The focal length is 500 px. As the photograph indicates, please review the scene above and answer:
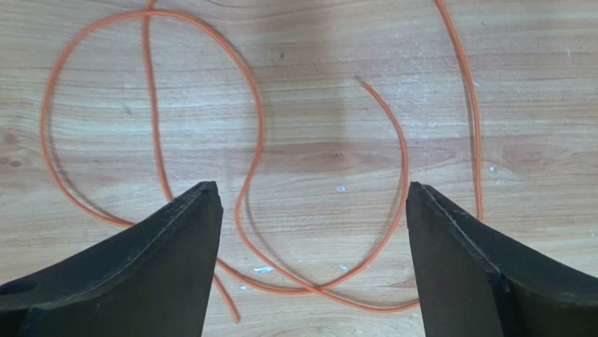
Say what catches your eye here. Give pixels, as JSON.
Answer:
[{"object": "thin orange cable", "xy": [261, 122]}]

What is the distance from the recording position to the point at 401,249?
0.24 metres

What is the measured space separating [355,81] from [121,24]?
0.10m

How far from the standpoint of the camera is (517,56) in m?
0.21

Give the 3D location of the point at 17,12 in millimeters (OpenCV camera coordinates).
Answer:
(-115, -63, 202)

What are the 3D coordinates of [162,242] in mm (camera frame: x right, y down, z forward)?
(-27, 14, 100)

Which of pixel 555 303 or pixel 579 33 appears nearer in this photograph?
pixel 555 303

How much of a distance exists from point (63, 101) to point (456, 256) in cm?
18.1

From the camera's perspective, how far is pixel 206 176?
8.86 inches

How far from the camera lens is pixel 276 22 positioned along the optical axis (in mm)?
204

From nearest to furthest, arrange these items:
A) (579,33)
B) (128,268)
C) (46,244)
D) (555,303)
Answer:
(555,303), (128,268), (579,33), (46,244)

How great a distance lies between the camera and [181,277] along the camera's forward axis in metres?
0.11

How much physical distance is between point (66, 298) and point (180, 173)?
15.8cm

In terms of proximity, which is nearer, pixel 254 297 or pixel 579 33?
pixel 579 33

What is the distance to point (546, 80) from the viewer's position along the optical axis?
8.36 inches

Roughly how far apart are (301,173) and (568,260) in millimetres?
138

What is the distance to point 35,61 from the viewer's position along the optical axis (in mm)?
208

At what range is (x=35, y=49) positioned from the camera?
0.21 metres
